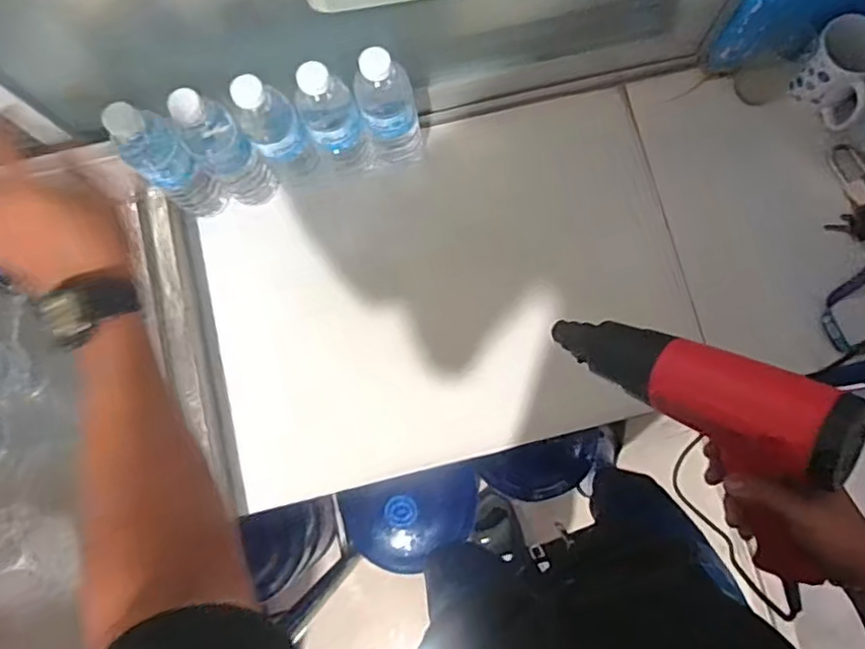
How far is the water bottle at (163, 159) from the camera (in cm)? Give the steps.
Opposite edges: (114, 103), (208, 215)
Real size: about 16.6 cm
Size in pixels = sqrt((208 - 114)^2 + (215 - 103)^2) = 146 px
Focal length: about 640 px
Distance = focal length * real size / size in pixels = 640 * 16.6 / 146 = 72.8 cm
